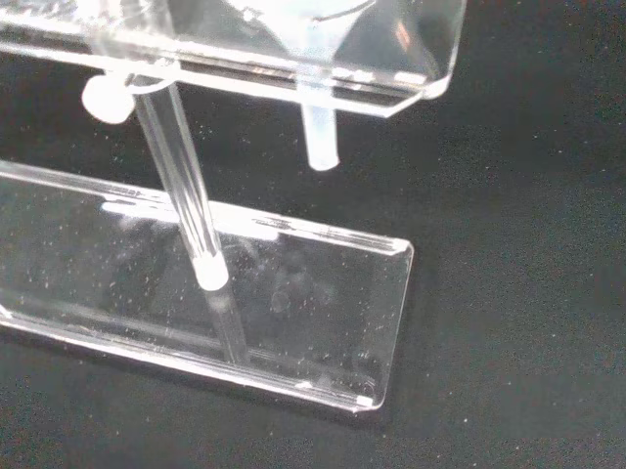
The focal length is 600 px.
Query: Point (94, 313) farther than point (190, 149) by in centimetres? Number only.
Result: 6.8
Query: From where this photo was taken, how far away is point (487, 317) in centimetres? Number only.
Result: 30.2
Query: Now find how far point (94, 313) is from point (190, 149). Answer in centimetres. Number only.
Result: 11.8
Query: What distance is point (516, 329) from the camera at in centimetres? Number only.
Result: 29.8
